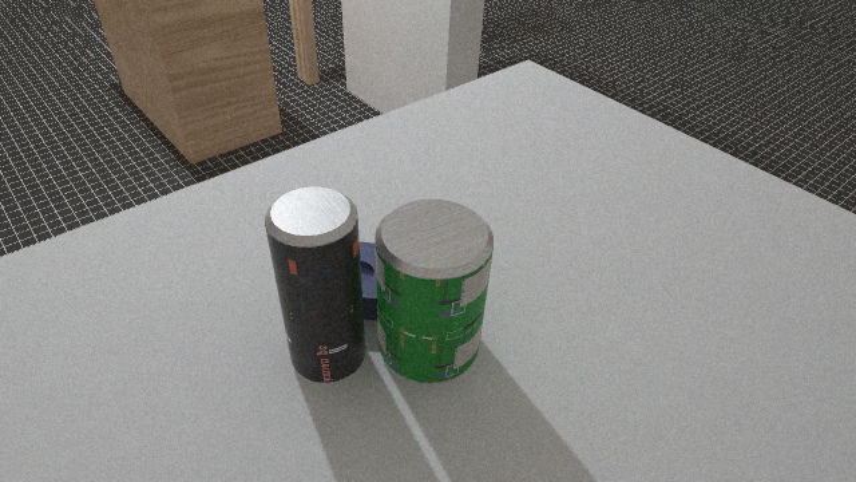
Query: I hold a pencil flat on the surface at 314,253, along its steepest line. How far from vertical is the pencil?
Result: 0 degrees
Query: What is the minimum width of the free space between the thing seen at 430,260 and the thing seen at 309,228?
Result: 1.0 cm
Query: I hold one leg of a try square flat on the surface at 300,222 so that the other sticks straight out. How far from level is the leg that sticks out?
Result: 90 degrees
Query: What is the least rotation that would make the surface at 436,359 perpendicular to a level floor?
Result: 0 degrees
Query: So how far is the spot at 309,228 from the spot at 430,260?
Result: 7.2 cm
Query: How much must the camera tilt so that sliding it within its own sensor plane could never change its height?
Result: 49 degrees
